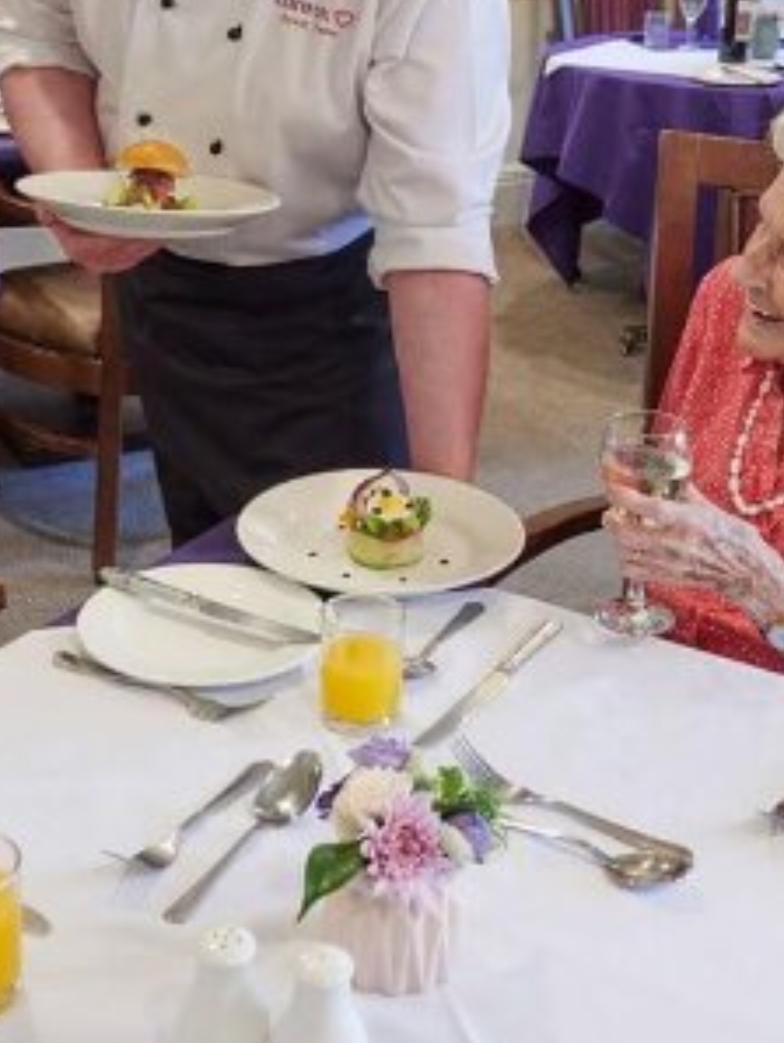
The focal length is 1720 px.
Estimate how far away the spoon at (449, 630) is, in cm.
138.9
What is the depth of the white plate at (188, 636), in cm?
137.4
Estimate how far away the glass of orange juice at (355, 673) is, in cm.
126.4
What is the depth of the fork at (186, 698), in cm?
129.4
